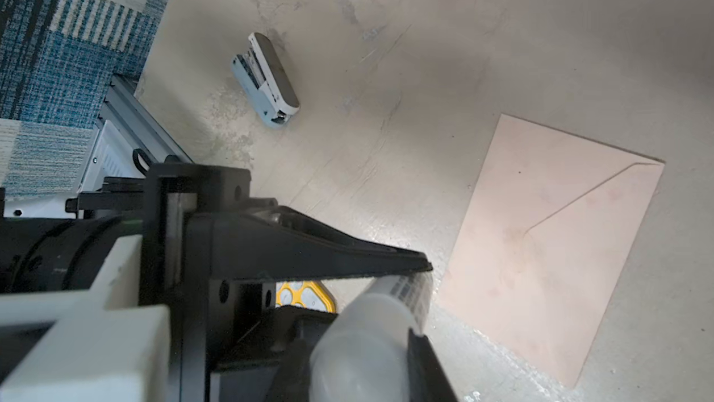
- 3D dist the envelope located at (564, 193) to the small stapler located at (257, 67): 32.4 cm
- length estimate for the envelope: 16.1 cm
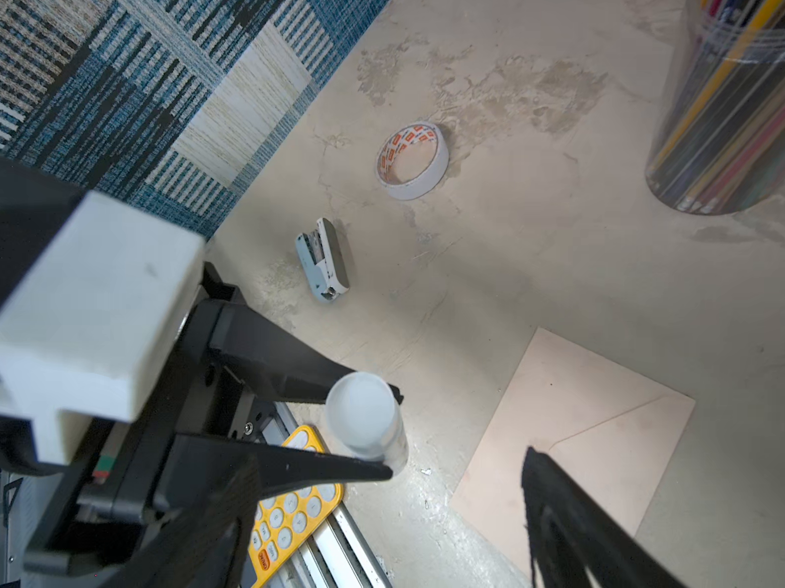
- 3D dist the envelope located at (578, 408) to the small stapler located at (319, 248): 31.5 cm
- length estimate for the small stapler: 9.3 cm
